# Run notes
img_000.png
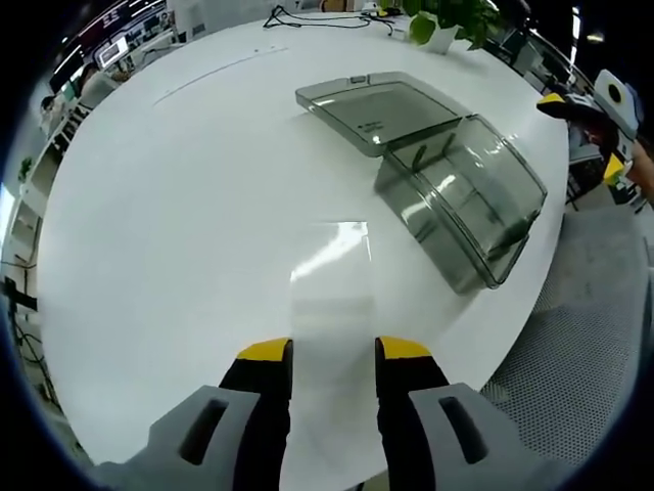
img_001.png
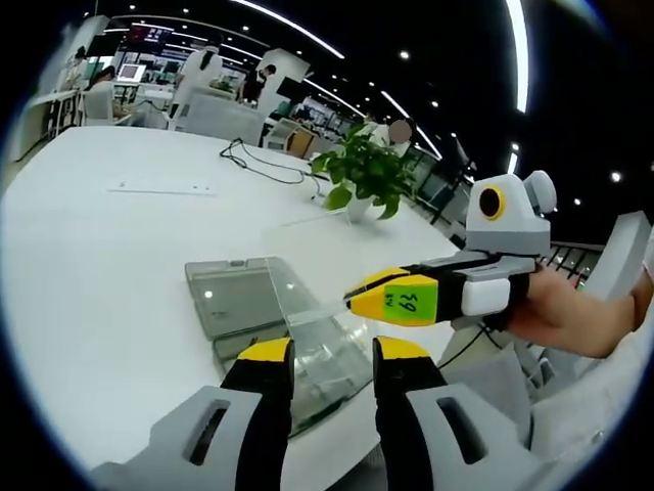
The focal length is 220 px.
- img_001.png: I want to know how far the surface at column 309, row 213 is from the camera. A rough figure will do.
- about 64 cm
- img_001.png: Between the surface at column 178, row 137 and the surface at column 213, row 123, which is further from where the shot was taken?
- the surface at column 213, row 123
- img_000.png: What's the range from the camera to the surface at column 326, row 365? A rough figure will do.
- about 12 cm
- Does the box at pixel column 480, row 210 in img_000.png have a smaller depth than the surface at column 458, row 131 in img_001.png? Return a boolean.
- true
